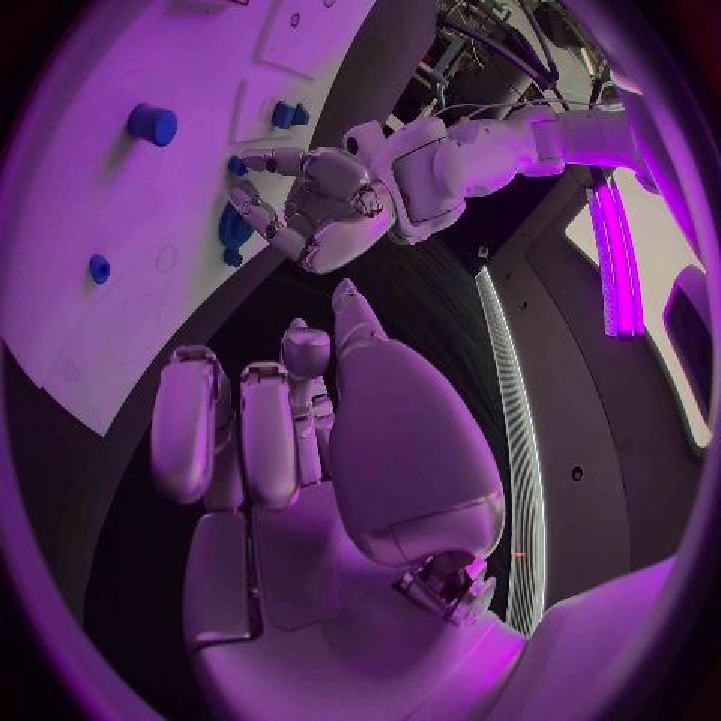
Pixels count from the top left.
Relative to the camera, the surface at (x=508, y=233) is deeper than the surface at (x=484, y=397) by 0.70 meters.
Ranking the surface at (x=505, y=260) and the surface at (x=521, y=416) by depth, the farther comes out as the surface at (x=505, y=260).
The camera is separated from the surface at (x=472, y=259) by 2.58 meters.
Between the surface at (x=454, y=298) and the surface at (x=458, y=350), the object deeper in the scene is the surface at (x=454, y=298).
The surface at (x=484, y=397) lies at a distance from the surface at (x=505, y=260) of about 1.77 meters.
Going straight from the surface at (x=508, y=233) to the surface at (x=454, y=298) covers 1.54 meters.
